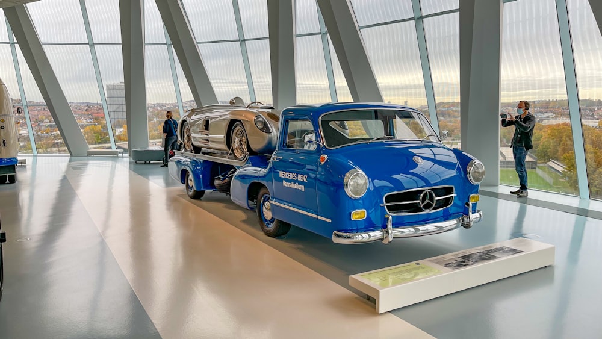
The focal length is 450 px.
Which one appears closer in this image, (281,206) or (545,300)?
(545,300)

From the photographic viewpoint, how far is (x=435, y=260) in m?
4.23

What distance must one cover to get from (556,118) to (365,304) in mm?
7068

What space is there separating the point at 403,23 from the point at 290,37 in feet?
9.90

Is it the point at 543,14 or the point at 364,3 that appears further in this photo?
the point at 364,3

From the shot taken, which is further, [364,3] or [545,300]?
[364,3]

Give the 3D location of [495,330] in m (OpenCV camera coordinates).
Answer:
(1.39, 1.15, 3.19)

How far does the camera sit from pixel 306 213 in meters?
4.72

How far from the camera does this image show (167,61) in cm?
1741

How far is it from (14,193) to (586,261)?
992 cm

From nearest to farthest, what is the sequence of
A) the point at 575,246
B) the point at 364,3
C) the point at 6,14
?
the point at 575,246
the point at 364,3
the point at 6,14

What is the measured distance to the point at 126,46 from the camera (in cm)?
1508

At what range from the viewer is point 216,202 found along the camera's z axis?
8.20 meters

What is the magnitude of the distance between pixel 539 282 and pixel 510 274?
243mm

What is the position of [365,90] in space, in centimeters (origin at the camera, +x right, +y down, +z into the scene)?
(164, -202, 1134)

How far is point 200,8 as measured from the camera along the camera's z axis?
1561 centimetres

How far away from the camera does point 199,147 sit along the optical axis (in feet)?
28.2

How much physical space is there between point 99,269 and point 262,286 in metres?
1.79

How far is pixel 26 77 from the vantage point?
1761 cm

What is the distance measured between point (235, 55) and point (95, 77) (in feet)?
19.7

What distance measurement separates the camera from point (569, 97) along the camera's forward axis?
837 centimetres

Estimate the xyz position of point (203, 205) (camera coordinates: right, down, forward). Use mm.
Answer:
(-1743, 633, 7969)

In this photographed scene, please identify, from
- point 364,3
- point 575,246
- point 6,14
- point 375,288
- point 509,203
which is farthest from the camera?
point 6,14
